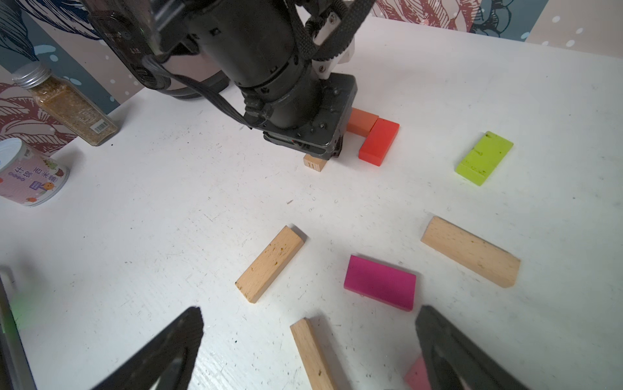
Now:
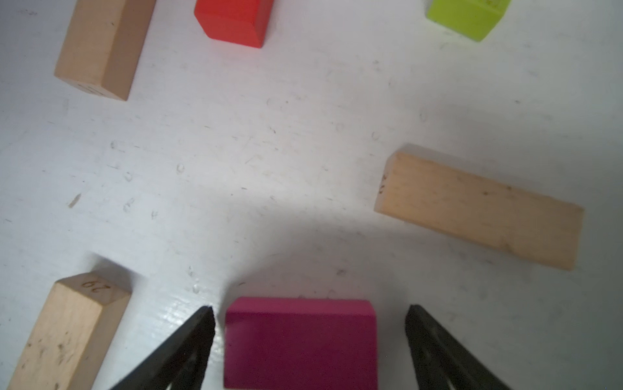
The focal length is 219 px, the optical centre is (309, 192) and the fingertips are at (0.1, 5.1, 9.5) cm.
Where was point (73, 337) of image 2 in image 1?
[287, 246]
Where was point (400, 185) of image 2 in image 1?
[433, 228]
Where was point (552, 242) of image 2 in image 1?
[503, 269]
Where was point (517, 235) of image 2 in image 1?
[486, 262]
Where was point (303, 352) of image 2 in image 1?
[381, 282]
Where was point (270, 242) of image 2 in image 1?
[369, 241]
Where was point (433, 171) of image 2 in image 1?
[449, 226]
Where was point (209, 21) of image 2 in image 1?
[362, 154]
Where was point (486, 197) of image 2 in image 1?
[472, 243]
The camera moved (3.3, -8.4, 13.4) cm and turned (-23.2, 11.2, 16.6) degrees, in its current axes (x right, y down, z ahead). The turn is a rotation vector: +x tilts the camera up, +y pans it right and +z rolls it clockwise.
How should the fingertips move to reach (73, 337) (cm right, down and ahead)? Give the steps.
In image 1: (287, 246)
Lens distortion: small
With the camera's turn undone = (287, 246) rotated by (23.2, -11.2, -16.6) degrees = (247, 168)
Shift in x = 247 - 73 = 174 px
Pixels from centre = 247 - 309 = -62 px
Depth = (focal length * move right - pixels from centre * move ahead) / shift = (219 * 3.3 - (-62) * 13.4) / 174 = (722.7 - (-830.8)) / 174 = 1553.5 / 174 = 8.9 cm
Right of the camera: about -9.6 cm
Down from the camera: about 5.5 cm
From the fingertips = (right, down, depth) - fingertips = (-9.6, 5.5, 8.9) - (0.1, 5.1, 9.5) = (-9.7, 0.4, -0.6) cm
Between the fingers? no
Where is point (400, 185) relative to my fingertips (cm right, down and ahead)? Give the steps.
In image 1: (433, 228)
Lens distortion: small, but non-square pixels can throw off triangulation
Depth by eye: about 8.9 cm
Right of the camera = (x - centre x) * depth / focal length = (400 - 309) * 8.9 / 219 = 3.7 cm
Down from the camera = (y - centre y) * depth / focal length = (185 - 192) * 8.9 / 219 = -0.3 cm
From the fingertips = (right, down, depth) - fingertips = (3.7, -0.3, 8.9) - (0.1, 5.1, 9.5) = (3.6, -5.4, -0.6) cm
Between the fingers? no
